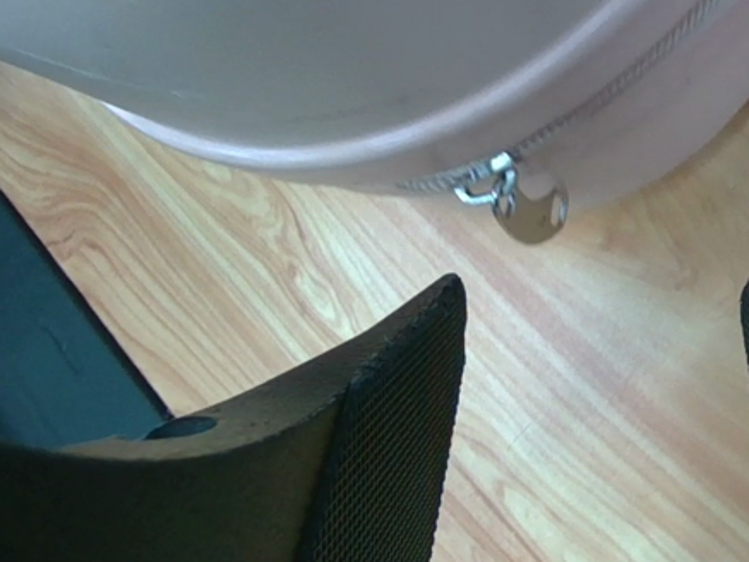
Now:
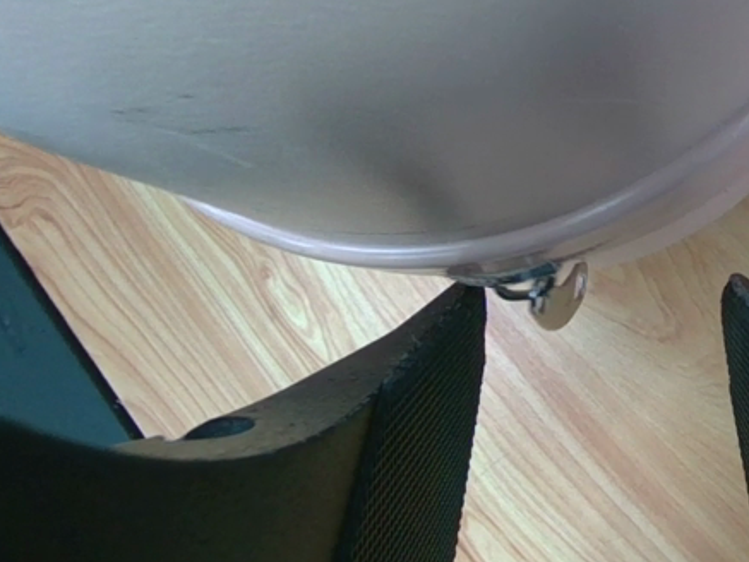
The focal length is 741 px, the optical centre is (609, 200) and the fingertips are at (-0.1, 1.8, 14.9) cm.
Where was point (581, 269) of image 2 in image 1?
[559, 192]
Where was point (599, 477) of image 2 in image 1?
[630, 432]
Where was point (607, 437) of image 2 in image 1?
[635, 391]
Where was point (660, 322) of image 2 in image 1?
[675, 269]
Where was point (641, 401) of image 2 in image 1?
[665, 350]
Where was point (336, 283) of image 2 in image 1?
[359, 272]
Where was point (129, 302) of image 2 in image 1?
[172, 315]
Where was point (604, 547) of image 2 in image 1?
[641, 502]
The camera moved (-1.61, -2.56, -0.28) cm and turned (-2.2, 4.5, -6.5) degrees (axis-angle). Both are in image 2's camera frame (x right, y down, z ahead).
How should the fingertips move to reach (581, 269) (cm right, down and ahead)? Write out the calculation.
Same point in image 1: (559, 192)
Lens distortion: small
With the camera's turn undone = (559, 192) rotated by (2.2, -4.5, 6.5) degrees = (503, 154)
Shift in y = 154 - 269 = -115 px
Pixels from centre = 154 - 200 = -46 px
Depth = (focal length * move down - pixels from centre * move ahead) / shift = (741 * (-2.56) - (-46) * (-0.28)) / (-115) = (-1896.96 - 12.88) / (-115) = -1909.84 / (-115) = 16.6 cm
Right of the camera = (x - centre x) * depth / focal length = (581 - 609) * 16.6 / 741 = -0.6 cm
Down from the camera = (y - centre y) * depth / focal length = (269 - 200) * 16.6 / 741 = 1.5 cm
From the fingertips = (right, down, depth) - fingertips = (-0.6, 1.5, 16.6) - (-0.1, 1.8, 14.9) = (-0.5, -0.3, 1.7) cm
Between the fingers? maybe
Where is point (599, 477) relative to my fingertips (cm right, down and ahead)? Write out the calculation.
Same point in image 1: (630, 432)
Lens distortion: small
With the camera's turn undone = (630, 432) rotated by (2.2, -4.5, 6.5) degrees = (547, 399)
Shift in y = 399 - 477 = -78 px
Pixels from centre = 399 - 200 = 199 px
Depth = (focal length * move down - pixels from centre * move ahead) / shift = (741 * (-2.56) - 199 * (-0.28)) / (-78) = (-1896.96 - (-55.72)) / (-78) = -1841.24 / (-78) = 23.6 cm
Right of the camera = (x - centre x) * depth / focal length = (599 - 609) * 23.6 / 741 = -0.3 cm
Down from the camera = (y - centre y) * depth / focal length = (477 - 200) * 23.6 / 741 = 8.8 cm
From the fingertips = (right, down, depth) - fingertips = (-0.3, 8.8, 23.6) - (-0.1, 1.8, 14.9) = (-0.2, 7.0, 8.7) cm
Between the fingers? no
